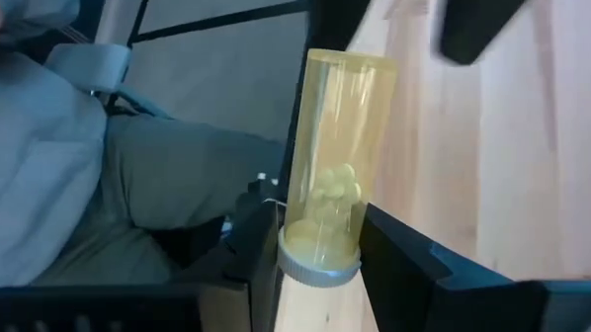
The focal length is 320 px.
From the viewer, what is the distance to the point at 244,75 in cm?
149.4

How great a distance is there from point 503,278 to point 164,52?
2.043 metres

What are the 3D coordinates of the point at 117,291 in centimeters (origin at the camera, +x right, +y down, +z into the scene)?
(-2.0, 1.4, 3.5)

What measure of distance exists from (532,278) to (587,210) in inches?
2.09

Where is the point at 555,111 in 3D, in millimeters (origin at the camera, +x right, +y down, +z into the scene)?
(179, -38, 219)

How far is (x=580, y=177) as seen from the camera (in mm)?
203

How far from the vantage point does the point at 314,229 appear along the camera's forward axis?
9.2 cm

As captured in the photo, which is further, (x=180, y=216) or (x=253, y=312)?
(x=180, y=216)

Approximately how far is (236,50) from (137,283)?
1240mm

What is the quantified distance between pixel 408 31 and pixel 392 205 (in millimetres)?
155

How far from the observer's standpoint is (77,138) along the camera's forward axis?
1.944 ft

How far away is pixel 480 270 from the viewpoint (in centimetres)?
6.3

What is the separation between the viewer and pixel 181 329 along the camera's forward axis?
0.035 m

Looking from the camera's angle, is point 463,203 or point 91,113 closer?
point 463,203

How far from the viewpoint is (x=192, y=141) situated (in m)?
0.622

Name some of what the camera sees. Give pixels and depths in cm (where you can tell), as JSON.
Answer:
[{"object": "cap", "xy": [320, 247], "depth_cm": 9.1}, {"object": "clear yellow medicine bottle", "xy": [335, 156]}]

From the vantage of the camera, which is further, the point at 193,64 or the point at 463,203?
the point at 193,64

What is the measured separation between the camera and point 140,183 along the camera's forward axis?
628mm
